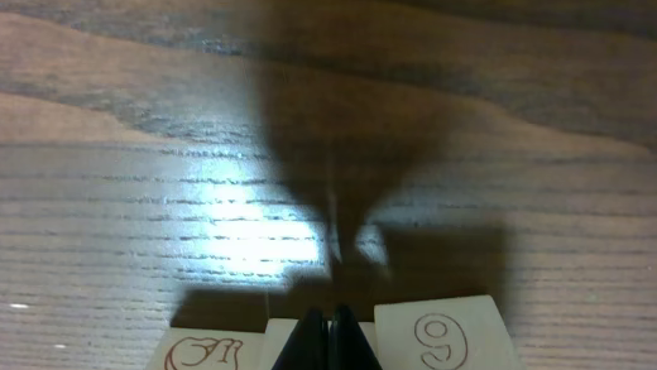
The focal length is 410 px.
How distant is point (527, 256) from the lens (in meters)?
0.10

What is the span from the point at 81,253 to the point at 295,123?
0.07 metres

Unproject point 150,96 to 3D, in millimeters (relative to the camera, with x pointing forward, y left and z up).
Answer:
(90, 40, 20)

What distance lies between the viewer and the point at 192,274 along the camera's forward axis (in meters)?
0.11

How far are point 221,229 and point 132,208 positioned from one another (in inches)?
0.92

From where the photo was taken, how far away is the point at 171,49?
3.39 inches

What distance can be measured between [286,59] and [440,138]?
0.123ft

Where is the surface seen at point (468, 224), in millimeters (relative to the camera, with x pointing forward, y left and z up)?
(100, -34, -9)

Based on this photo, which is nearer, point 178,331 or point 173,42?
point 173,42

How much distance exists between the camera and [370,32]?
8.3 cm

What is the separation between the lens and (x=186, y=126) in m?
0.09

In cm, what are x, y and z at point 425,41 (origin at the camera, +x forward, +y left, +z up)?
(8.3, -1.9, 2.9)

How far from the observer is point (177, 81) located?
0.291ft

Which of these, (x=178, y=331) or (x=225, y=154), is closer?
(x=225, y=154)

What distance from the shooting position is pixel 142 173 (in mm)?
98

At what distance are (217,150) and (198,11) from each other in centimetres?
3.0

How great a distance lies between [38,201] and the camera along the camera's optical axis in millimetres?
103

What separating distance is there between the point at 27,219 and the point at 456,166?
4.34 inches

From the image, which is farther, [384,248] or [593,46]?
[384,248]

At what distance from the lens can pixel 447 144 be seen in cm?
9.2
